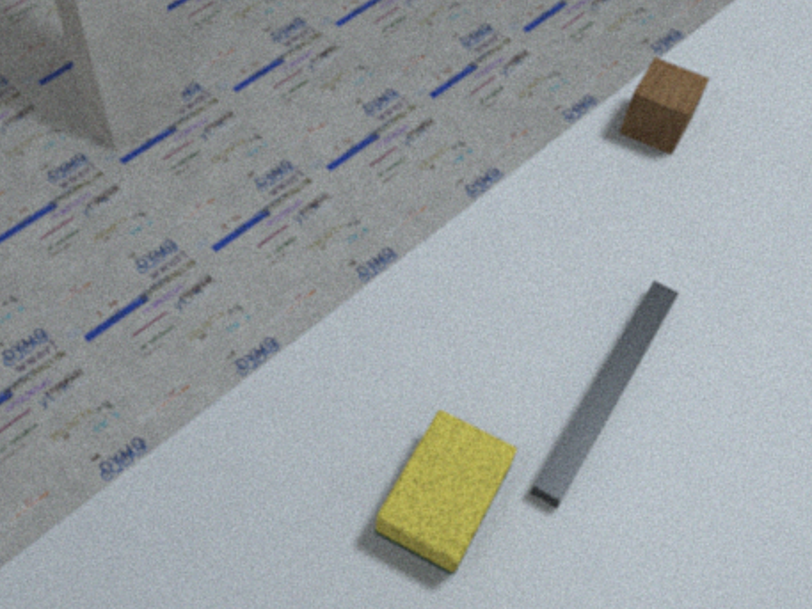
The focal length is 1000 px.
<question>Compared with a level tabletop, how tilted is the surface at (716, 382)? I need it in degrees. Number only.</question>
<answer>0</answer>
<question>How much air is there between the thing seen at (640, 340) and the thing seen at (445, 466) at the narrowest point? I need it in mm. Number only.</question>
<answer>21</answer>
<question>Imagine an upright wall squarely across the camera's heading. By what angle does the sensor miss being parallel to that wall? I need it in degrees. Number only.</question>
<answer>57</answer>
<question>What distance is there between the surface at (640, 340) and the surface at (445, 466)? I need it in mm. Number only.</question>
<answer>204</answer>
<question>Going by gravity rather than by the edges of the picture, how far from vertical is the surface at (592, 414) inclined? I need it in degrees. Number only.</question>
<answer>90</answer>
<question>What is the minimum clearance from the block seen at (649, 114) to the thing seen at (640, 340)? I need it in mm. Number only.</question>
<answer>158</answer>
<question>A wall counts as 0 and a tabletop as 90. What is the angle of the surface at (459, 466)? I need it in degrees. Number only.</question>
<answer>90</answer>
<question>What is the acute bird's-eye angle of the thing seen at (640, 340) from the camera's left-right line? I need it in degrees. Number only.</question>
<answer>59</answer>
